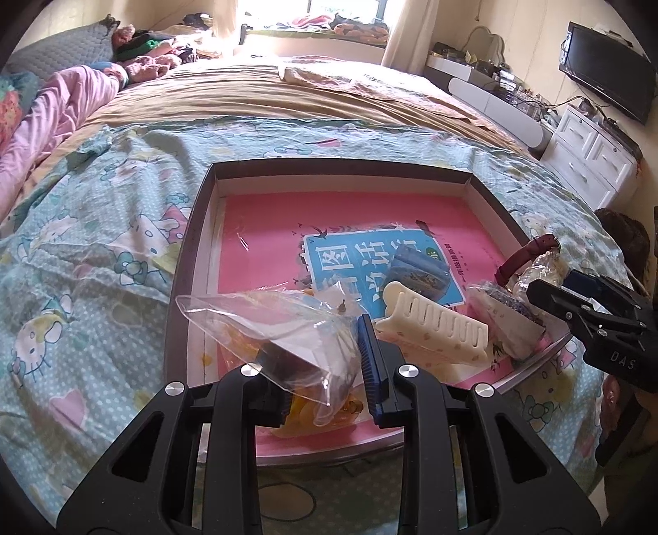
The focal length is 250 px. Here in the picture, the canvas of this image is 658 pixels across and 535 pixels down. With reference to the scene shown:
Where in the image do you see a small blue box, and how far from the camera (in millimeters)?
[419,271], 159 millimeters

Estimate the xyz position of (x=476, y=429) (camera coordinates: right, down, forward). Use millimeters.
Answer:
(42, 48, 52)

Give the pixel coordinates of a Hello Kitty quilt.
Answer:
(103, 255)

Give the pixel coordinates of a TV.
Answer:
(608, 69)

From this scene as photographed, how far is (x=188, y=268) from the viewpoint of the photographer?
0.14m

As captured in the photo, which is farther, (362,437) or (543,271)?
(543,271)

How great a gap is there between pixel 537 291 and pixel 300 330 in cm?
16.0

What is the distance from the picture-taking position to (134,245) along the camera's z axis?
16.9cm

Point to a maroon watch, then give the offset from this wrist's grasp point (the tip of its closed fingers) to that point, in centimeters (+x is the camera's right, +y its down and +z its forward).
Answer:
[526, 255], offset (16.7, -4.1, 3.6)

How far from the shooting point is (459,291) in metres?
0.19

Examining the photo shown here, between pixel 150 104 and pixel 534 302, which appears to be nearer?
pixel 534 302

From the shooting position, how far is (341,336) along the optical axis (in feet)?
0.34

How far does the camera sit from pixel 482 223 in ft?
0.87

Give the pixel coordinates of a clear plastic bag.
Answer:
(279, 324)

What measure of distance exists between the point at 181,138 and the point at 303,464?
16.14 inches

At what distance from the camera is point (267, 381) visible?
7.9 centimetres

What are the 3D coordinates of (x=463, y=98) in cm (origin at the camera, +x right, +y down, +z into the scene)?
(112.4, -136.6, 156.8)

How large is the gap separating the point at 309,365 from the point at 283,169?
0.19m

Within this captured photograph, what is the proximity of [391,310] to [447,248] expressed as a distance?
12.9cm

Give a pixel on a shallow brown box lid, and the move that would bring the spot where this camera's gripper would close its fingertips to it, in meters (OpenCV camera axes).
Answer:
(187, 255), offset (-0.088, -0.039, 0.012)

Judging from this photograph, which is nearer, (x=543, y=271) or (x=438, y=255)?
(x=543, y=271)

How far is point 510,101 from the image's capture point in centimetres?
132.0

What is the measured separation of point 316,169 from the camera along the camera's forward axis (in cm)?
23.4
